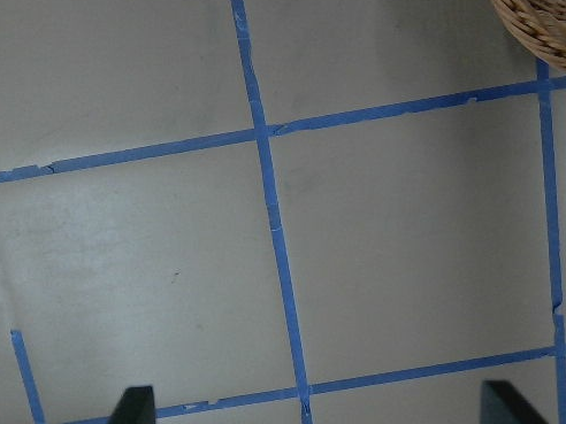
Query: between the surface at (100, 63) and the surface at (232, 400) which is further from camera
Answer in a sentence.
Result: The surface at (232, 400) lies farther out.
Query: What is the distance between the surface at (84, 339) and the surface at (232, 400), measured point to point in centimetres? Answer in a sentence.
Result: My estimate is 15 centimeters.
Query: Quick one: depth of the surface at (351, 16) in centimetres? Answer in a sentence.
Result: It's 43 centimeters away.
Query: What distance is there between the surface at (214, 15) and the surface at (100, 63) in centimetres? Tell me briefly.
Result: 10 centimeters
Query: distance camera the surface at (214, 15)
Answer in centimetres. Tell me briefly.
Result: 42 centimeters.
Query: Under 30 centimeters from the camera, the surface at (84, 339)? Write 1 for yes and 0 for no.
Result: 0
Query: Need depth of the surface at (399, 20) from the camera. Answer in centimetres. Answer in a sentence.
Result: It's roughly 43 centimeters from the lens.
